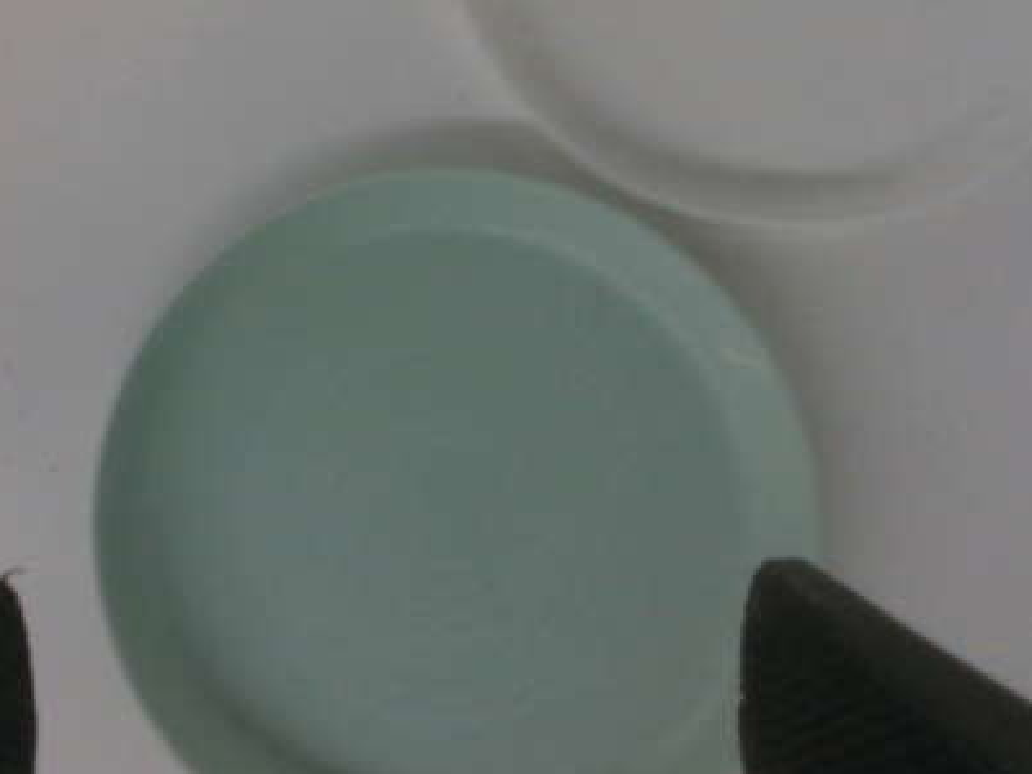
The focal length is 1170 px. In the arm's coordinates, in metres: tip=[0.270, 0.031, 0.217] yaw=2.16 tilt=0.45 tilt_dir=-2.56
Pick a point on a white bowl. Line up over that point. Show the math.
White bowl: pixel (803, 37)
Going straight down, the gripper lands at: (368, 538)
Offset right in the picture ≈ 0.125 m
Offset up in the picture ≈ 0.135 m
Picture right, in the arm's axes = (cos(yaw), sin(yaw)) = (cos(2.16), sin(2.16)) = (-0.556, 0.831)
Picture up, in the arm's axes = (-sin(yaw), cos(yaw)) = (-0.831, -0.556)
Move = offset right · picture right + offset up · picture up = 0.125 · (-0.556, 0.831) + 0.135 · (-0.831, -0.556) = (-0.182, 0.029) m
Goal = tip + move = (0.270, 0.031) + (-0.182, 0.029) = (0.088, 0.060) m
Distance to move = √((-0.182)² + 0.029²) = 0.184 m
Already lined up (within 0.02 m)? 0.184 ≥ 0.02, so no
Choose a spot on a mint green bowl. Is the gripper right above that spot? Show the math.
Mint green bowl: pixel (457, 496)
Going straight down, the gripper lands at: (368, 538)
Offset right in the picture ≈ 0.024 m
Offset up in the picture ≈ 0.011 m
Picture right, in the arm's axes = (cos(yaw), sin(yaw)) = (cos(2.16), sin(2.16)) = (-0.556, 0.831)
Picture up, in the arm's axes = (-sin(yaw), cos(yaw)) = (-0.831, -0.556)
Move = offset right · picture right + offset up · picture up = 0.024 · (-0.556, 0.831) + 0.011 · (-0.831, -0.556) = (-0.022, 0.014) m
Goal = tip + move = (0.270, 0.031) + (-0.022, 0.014) = (0.248, 0.045) m
Distance to move = √((-0.022)² + 0.014²) = 0.026 m
Lined up (within 0.02 m)? 0.026 ≥ 0.02, so no
